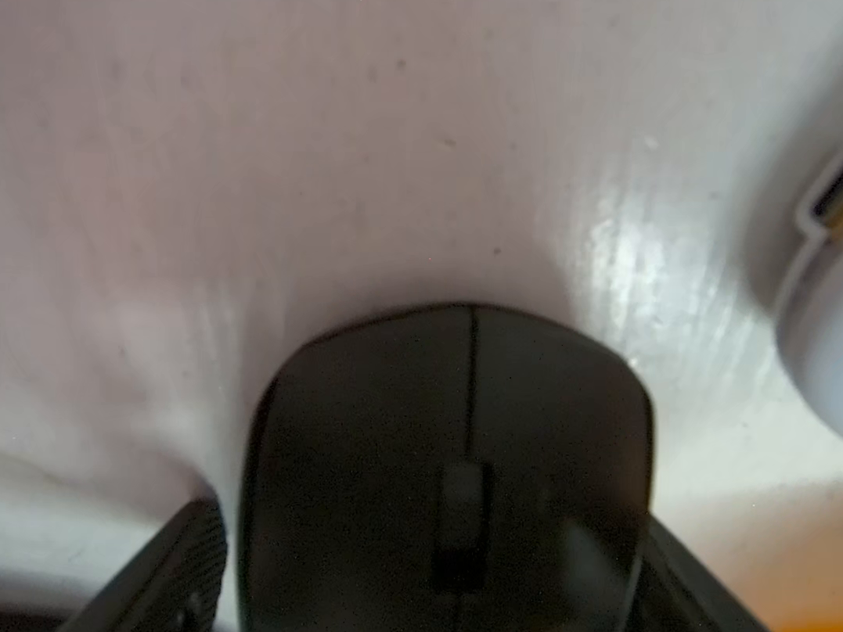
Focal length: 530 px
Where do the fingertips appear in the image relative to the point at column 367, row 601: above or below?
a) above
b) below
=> a
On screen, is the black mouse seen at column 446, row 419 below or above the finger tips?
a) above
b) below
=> a
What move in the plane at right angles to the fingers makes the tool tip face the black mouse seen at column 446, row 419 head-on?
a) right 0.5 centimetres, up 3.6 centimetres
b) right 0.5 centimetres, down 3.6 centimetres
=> a
